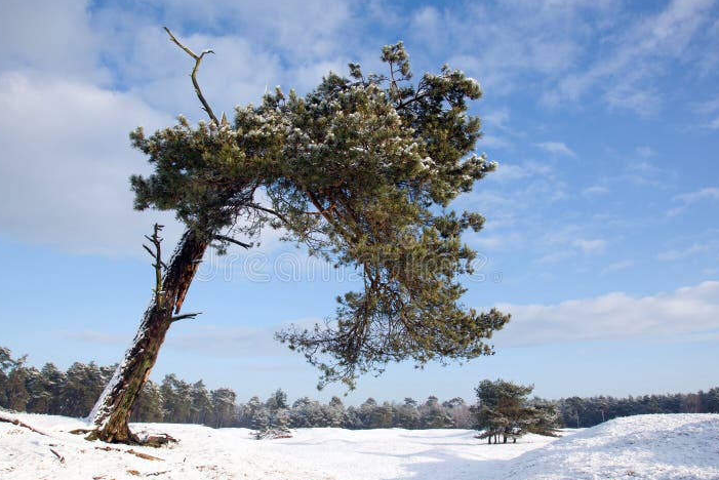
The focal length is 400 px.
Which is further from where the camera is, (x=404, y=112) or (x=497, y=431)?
(x=497, y=431)

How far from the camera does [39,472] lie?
533 centimetres

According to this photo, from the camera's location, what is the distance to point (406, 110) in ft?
36.8

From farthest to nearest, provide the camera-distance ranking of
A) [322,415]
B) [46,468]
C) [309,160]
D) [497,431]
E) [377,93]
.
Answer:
[322,415]
[497,431]
[377,93]
[309,160]
[46,468]

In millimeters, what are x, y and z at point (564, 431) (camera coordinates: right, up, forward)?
(22827, -21255, 44358)

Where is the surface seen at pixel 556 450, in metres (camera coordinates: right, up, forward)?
(6.82, -7.29, 13.77)

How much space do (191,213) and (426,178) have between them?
18.1 feet

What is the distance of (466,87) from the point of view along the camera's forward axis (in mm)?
10348

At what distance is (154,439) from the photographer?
893cm

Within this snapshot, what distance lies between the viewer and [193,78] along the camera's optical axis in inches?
404

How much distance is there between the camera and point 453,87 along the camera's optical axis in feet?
34.4

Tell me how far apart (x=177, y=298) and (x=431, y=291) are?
20.5ft

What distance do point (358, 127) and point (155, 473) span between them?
7165 millimetres

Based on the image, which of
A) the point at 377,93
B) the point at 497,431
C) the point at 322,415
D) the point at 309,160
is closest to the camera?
the point at 309,160

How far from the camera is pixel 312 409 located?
67.4 meters

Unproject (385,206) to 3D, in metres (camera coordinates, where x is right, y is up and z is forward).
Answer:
(0.56, 0.75, 8.78)

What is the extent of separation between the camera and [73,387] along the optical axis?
1936 inches

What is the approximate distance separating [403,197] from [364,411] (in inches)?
3035

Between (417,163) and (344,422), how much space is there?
7050 cm

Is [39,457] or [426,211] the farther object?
[426,211]

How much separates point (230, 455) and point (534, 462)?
928 centimetres

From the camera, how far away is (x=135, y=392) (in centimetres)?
878

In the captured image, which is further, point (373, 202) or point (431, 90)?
point (431, 90)
